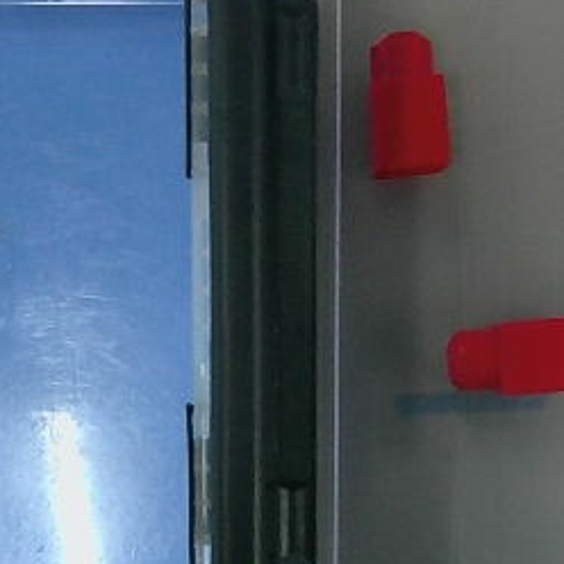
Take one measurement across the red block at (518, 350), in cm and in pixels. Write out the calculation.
True span ≈ 3.1 cm
Opposite edges: (516, 321), (522, 393)
Span in the image = √((522 - 516)² + (393 - 321)²) = 72 px
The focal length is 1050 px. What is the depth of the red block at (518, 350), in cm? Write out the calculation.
Distance = focal length · true span / span in the image = 1050 · 3.1 / 72 = 45.2 cm
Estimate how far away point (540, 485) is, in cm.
48.7
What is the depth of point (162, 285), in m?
0.478
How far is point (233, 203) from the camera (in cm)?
30.9
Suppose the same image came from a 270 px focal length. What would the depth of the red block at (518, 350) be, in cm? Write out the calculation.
Distance = focal length · true span / span in the image = 270 · 3.1 / 72 = 11.6 cm
